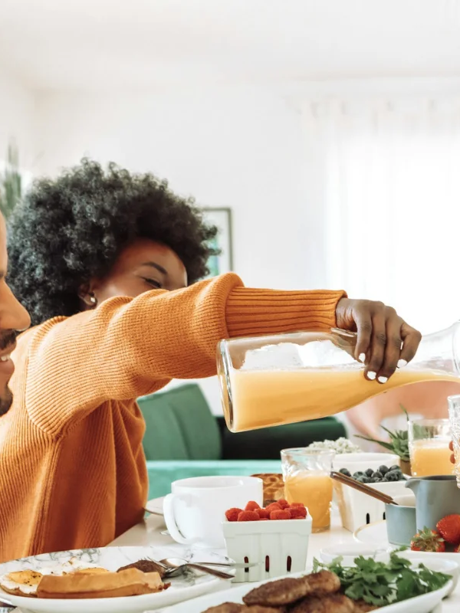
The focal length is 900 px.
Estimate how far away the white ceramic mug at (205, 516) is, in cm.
129.6
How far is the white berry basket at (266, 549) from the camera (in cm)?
112.5
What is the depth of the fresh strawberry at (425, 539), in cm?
122.6
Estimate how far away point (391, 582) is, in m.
0.959
